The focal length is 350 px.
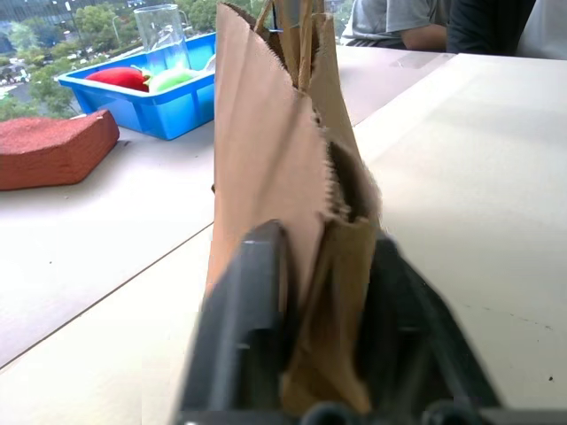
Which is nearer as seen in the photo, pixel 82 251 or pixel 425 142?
pixel 82 251

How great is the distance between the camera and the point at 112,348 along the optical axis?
7.82 inches

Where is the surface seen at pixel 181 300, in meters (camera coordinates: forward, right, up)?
(0.223, -0.064, -0.054)

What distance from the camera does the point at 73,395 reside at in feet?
0.583

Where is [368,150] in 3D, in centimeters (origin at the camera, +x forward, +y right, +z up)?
(35.8, 8.9, 6.6)

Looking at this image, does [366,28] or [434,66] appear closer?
[434,66]

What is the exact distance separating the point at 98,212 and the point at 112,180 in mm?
57

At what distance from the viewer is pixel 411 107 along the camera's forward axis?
0.444 metres

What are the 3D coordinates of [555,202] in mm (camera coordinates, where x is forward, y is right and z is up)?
(257, 203, 10)

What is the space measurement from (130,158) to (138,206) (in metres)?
0.111

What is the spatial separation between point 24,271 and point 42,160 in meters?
0.125

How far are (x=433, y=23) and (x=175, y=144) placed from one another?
101.7 centimetres

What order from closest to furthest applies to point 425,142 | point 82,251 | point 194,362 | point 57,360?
point 194,362, point 57,360, point 82,251, point 425,142

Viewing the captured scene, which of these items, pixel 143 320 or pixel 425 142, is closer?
pixel 143 320

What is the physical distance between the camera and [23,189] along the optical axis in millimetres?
365

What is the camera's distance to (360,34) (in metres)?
1.208

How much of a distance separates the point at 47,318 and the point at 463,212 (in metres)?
0.294

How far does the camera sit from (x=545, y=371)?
0.160 meters

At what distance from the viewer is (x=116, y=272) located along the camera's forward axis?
251 mm

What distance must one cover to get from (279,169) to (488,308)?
0.163 meters

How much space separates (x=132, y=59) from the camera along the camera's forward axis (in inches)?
21.31

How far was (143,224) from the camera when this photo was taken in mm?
296

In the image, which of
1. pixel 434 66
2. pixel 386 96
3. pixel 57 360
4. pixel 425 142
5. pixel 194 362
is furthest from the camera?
pixel 434 66
